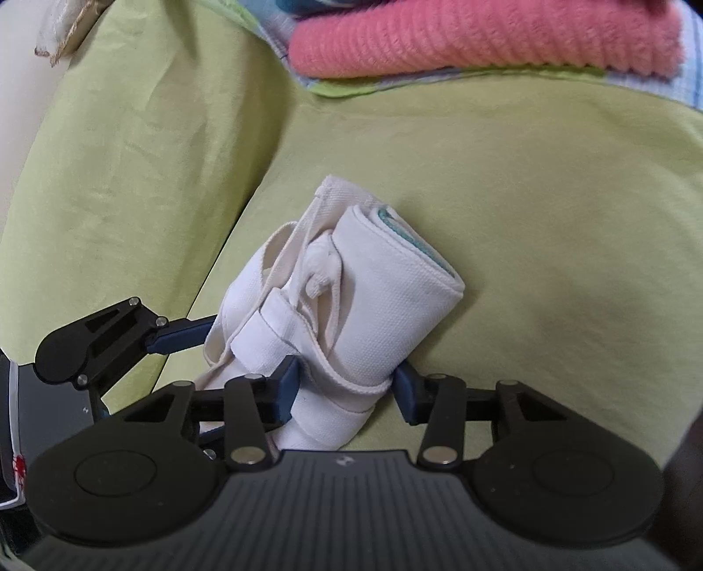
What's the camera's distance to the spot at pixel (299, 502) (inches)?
Roughly 1.8 in.
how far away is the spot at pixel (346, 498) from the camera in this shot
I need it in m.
Roughly 0.047 m.
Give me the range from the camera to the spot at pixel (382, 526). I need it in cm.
Roughly 4.1 cm.
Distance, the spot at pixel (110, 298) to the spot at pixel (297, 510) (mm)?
Roughly 525 mm.
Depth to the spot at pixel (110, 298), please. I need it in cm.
Roughly 42.7 cm.
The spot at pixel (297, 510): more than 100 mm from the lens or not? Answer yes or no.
No.
